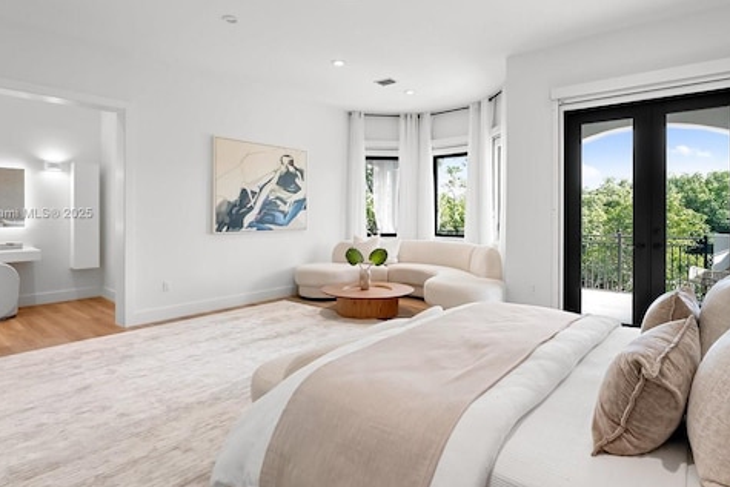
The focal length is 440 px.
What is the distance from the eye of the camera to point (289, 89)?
5.92 m

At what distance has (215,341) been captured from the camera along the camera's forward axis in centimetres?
418

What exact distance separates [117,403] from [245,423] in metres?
1.68

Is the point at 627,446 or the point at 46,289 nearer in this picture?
the point at 627,446

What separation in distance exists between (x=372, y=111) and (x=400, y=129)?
21.0 inches

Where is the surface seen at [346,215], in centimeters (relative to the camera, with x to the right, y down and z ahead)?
(-28, -46, 707)

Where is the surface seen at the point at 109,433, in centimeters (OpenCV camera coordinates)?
(-136, 102, 252)

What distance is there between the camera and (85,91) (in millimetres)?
4303

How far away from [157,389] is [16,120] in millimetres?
4700

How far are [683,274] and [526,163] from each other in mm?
1666

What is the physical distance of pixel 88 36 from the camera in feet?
13.4

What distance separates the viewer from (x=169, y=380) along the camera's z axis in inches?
129

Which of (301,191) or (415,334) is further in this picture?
(301,191)

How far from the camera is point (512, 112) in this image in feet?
14.4

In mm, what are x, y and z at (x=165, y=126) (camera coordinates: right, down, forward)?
(-2202, -1310, 4928)

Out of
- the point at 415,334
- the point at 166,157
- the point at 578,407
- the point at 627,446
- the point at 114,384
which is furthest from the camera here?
the point at 166,157

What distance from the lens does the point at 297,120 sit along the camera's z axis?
626 cm

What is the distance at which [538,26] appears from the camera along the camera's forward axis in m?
3.65

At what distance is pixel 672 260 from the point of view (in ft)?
12.0

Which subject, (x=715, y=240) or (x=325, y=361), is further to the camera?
(x=715, y=240)

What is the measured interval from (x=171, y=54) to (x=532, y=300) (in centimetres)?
447

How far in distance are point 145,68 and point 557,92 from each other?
425cm

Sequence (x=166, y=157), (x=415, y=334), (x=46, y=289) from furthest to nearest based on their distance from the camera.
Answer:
(x=46, y=289) → (x=166, y=157) → (x=415, y=334)
